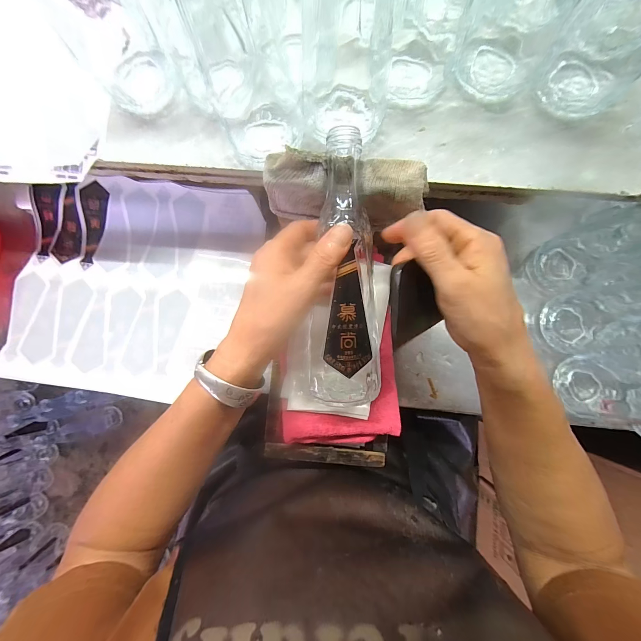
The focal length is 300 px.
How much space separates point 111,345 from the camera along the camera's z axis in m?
0.362

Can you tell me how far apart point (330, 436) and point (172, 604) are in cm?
14.9

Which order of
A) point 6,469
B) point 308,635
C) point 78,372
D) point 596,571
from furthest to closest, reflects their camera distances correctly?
point 6,469
point 78,372
point 596,571
point 308,635

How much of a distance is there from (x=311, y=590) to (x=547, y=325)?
343 millimetres

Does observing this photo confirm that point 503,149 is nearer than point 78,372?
Yes

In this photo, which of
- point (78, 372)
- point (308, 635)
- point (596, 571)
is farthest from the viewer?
point (78, 372)

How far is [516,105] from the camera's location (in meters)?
0.251

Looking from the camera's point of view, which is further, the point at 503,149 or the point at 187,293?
the point at 187,293

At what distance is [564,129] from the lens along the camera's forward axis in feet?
0.825

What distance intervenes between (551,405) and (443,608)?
0.143 metres

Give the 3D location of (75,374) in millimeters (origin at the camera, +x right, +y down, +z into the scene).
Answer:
(-292, 64, 357)

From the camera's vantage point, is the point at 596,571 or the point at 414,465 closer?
the point at 596,571

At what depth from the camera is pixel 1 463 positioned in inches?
30.84

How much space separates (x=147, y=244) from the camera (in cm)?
38.3

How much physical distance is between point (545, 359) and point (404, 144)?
0.924 feet

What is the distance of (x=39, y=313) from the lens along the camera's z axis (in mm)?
373

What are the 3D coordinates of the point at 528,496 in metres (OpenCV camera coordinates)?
(0.169, 0.143, 0.243)

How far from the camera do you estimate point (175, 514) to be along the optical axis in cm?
24.7

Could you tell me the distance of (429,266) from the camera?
197 mm

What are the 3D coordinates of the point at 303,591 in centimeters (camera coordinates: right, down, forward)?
(-1.0, 16.8, 18.5)

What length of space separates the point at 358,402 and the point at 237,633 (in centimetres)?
17.0

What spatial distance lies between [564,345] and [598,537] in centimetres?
18.5

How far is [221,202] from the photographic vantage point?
1.185ft
